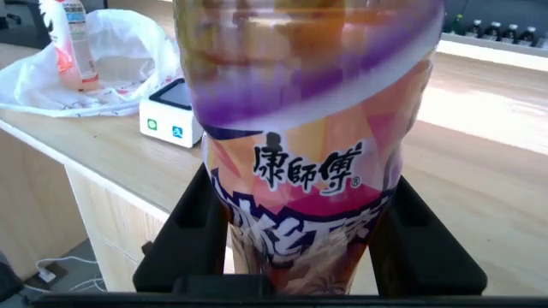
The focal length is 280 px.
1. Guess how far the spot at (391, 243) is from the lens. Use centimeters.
8.0 centimeters
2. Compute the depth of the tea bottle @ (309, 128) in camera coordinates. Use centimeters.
6.1 centimeters
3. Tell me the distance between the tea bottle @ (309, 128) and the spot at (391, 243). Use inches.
1.8 inches
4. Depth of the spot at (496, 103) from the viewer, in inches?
20.5 inches
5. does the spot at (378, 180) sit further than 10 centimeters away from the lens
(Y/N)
N
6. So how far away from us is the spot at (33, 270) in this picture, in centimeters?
122.0 centimeters
